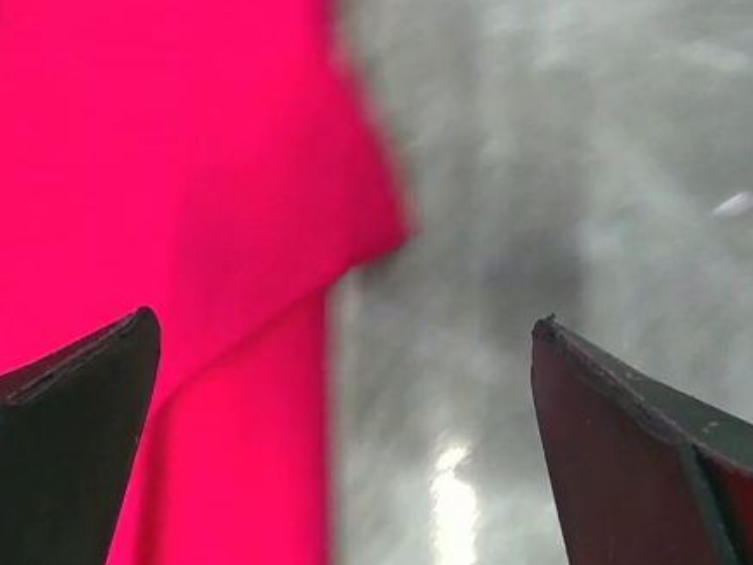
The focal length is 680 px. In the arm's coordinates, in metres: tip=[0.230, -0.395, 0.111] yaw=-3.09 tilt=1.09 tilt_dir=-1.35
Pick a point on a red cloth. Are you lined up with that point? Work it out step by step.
Red cloth: pixel (118, 121)
Where the gripper would land, going straight down: (438, 347)
Offset right in the picture ≈ -0.125 m
Offset up in the picture ≈ 0.091 m
Picture right, in the arm's axes = (cos(yaw), sin(yaw)) = (cos(-3.09), sin(-3.09)) = (-0.999, -0.052)
Picture up, in the arm's axes = (-sin(yaw), cos(yaw)) = (0.052, -0.999)
Move = offset right * picture right + offset up * picture up = -0.125 * (-0.999, -0.052) + 0.091 * (0.052, -0.999) = (0.130, -0.084) m
Goal = tip + move = (0.230, -0.395) + (0.130, -0.084) = (0.360, -0.479) m
Length of the move = sqrt(0.130^2 + (-0.084)^2) = 0.155 m
Lined up (within 0.02 m)? 0.155 >= 0.02, so no
